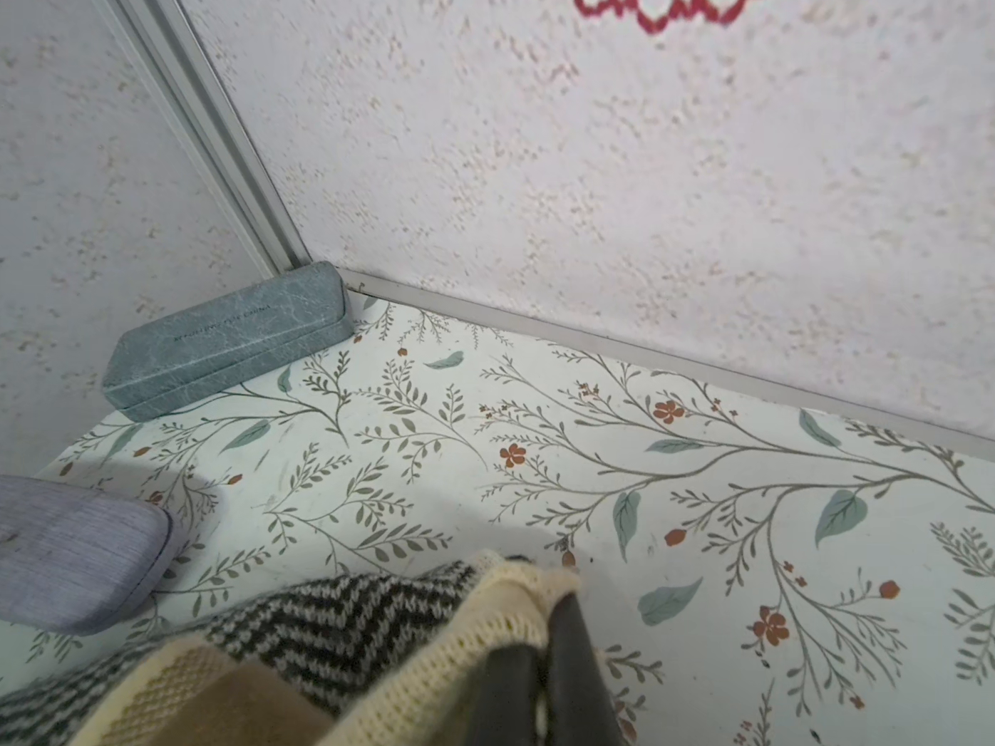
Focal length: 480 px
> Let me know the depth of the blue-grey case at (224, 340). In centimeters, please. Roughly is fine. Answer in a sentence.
The blue-grey case at (224, 340) sits 34 cm from the camera.
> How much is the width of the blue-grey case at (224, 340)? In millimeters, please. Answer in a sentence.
The blue-grey case at (224, 340) measures 68 mm across.
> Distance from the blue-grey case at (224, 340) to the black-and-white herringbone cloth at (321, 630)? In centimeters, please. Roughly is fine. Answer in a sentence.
The blue-grey case at (224, 340) lies at a distance from the black-and-white herringbone cloth at (321, 630) of about 24 cm.
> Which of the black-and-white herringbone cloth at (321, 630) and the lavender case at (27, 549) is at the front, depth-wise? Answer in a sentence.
Comparing the black-and-white herringbone cloth at (321, 630) and the lavender case at (27, 549), the smaller distance from the camera belongs to the black-and-white herringbone cloth.
